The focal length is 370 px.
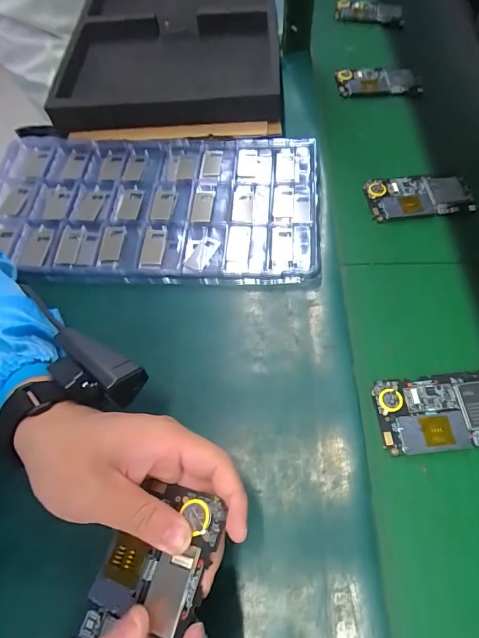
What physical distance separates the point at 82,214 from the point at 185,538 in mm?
382

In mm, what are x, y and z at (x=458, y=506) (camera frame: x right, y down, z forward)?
(177, 150, 279)

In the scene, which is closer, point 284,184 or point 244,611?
point 244,611

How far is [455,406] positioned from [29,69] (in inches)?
43.06

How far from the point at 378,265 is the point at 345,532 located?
0.27 m

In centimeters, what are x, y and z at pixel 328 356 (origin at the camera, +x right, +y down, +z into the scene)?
(8.5, 3.6, 34.2)

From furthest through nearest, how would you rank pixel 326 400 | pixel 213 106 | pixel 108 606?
pixel 213 106
pixel 326 400
pixel 108 606

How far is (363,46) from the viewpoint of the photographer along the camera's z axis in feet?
2.27

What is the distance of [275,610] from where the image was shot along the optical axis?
10.17 inches

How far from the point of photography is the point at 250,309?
37.9cm

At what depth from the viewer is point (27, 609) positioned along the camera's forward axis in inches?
11.20

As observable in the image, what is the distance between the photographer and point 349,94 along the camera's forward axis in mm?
552

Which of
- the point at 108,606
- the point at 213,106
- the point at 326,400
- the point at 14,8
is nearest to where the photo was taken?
the point at 108,606

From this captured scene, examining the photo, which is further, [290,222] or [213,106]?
[213,106]

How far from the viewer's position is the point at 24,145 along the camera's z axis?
524mm

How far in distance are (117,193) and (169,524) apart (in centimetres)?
38.9

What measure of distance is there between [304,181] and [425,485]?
0.34m

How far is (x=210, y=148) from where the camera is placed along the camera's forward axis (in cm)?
48.9

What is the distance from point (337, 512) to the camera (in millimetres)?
281

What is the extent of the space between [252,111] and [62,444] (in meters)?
0.44

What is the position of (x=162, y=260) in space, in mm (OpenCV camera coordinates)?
(-81, -63, 412)

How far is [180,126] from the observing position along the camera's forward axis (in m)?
0.50

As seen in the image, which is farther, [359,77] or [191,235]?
[359,77]
